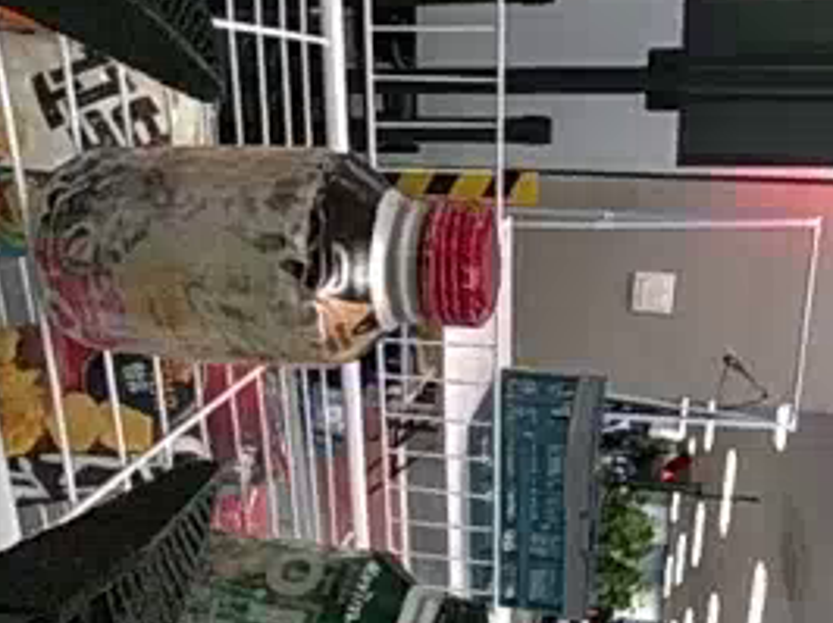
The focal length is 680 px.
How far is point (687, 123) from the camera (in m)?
1.305
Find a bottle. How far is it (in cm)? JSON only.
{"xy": [227, 255], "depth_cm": 18.0}
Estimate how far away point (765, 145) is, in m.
1.281
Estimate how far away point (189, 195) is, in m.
0.182
